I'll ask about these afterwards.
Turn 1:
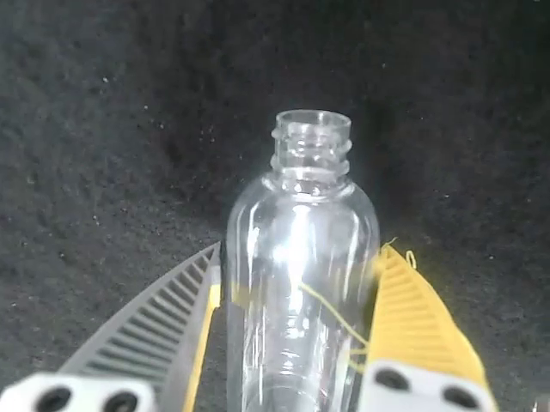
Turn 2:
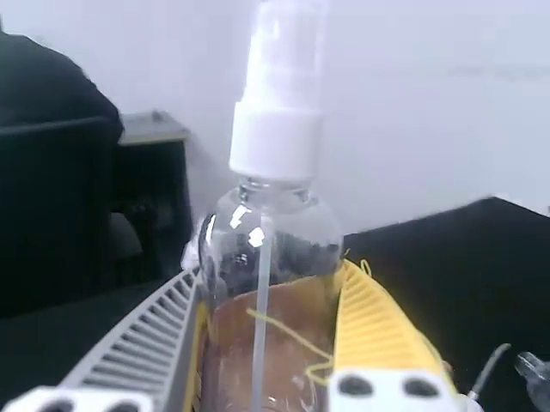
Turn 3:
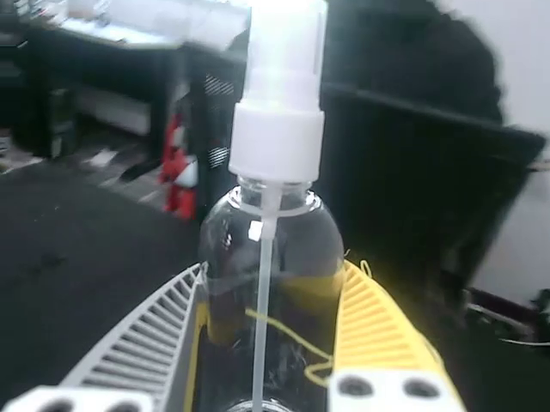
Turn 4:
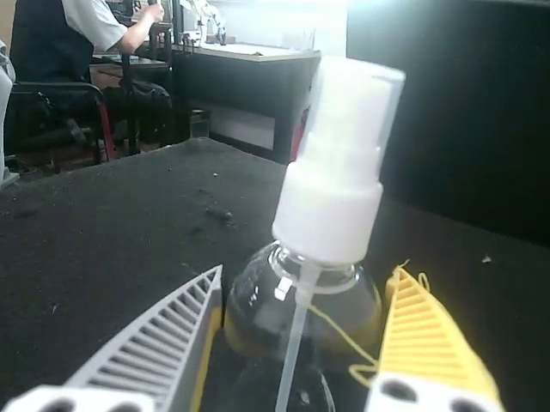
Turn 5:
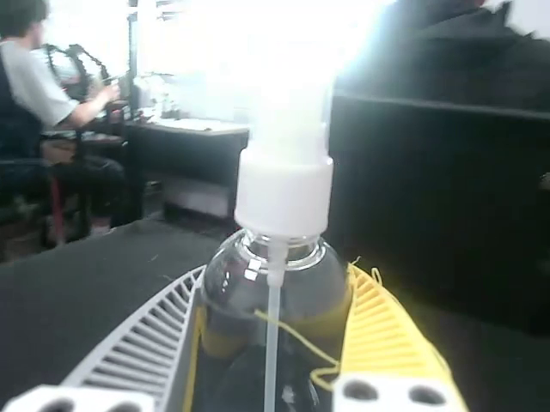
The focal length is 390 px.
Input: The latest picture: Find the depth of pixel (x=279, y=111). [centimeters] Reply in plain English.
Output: Around 9.3 centimetres.
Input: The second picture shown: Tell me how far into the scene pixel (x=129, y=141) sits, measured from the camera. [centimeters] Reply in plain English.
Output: Looks like 154.5 centimetres.
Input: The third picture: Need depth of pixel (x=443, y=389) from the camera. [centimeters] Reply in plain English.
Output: About 7.5 centimetres.
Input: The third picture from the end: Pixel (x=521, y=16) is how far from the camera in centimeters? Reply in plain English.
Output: Around 132.8 centimetres.
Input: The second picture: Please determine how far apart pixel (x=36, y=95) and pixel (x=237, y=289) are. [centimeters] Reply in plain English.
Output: Just about 69.7 centimetres.
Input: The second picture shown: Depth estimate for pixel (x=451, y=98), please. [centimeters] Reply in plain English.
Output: 70.6 centimetres or so.
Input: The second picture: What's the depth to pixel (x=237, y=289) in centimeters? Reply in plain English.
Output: 10.4 centimetres from the camera.
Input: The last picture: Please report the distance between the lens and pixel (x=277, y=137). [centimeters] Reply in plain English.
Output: Approximately 9.5 centimetres.
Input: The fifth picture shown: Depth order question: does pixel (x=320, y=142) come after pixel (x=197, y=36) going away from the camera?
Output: nope
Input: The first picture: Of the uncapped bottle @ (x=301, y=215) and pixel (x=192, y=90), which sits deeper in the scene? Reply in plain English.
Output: My answer is pixel (x=192, y=90).
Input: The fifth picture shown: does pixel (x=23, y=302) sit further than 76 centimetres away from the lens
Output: nope
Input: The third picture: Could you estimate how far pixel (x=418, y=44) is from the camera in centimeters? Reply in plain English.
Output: Approximately 60.6 centimetres.
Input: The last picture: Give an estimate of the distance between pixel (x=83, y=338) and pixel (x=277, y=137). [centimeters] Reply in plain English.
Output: I get 27.8 centimetres.
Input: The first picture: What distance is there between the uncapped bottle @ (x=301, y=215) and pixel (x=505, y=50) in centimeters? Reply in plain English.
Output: Looks like 7.9 centimetres.
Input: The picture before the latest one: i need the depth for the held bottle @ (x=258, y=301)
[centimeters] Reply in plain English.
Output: Depth: 10.3 centimetres.
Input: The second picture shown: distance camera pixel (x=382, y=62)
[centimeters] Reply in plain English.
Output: I'd estimate 83.5 centimetres.
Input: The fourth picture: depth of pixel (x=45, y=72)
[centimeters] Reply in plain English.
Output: The depth is 140.9 centimetres.
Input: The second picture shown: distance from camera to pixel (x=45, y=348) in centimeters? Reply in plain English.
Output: Looks like 38.5 centimetres.
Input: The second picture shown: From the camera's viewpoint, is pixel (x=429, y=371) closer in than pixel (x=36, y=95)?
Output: yep
